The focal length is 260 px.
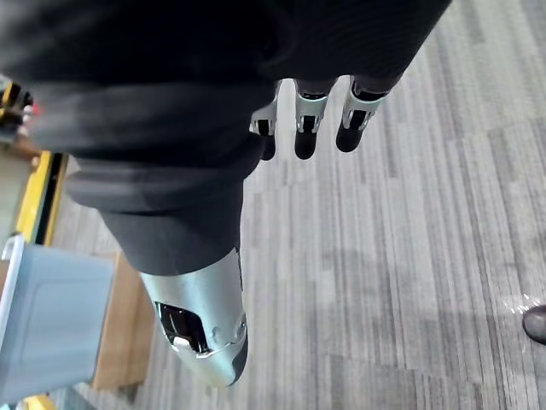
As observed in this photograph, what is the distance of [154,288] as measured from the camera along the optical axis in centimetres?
6.6

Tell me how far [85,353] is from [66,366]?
65 mm

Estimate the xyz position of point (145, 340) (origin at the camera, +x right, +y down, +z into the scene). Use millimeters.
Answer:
(-522, 546, 1109)

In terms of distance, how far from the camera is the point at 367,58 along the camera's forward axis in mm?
54

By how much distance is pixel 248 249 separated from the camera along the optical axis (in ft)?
2.80

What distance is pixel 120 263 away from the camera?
1069mm

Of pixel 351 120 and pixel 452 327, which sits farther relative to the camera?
pixel 452 327

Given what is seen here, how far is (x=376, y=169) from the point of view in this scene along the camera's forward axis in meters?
0.65

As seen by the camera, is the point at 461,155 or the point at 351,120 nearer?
the point at 351,120

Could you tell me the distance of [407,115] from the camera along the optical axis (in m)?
0.64

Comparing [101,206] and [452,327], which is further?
[452,327]

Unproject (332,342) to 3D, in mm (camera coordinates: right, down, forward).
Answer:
(157, 309, 621)

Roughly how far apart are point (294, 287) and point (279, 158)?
417 mm

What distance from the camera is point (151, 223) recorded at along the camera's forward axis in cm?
5.3

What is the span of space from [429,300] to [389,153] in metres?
0.35

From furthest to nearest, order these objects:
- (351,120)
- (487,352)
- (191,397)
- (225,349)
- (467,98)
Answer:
1. (191,397)
2. (467,98)
3. (487,352)
4. (351,120)
5. (225,349)

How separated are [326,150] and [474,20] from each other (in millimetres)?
441

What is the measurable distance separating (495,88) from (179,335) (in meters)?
0.75

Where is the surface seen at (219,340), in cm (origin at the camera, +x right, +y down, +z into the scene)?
(-1.5, 3.9, 8.0)

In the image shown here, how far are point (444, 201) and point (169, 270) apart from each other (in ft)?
2.07

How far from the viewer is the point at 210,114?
0.144 feet

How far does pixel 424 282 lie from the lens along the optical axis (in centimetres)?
53.7

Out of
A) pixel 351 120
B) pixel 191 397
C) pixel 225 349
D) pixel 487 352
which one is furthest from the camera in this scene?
pixel 191 397
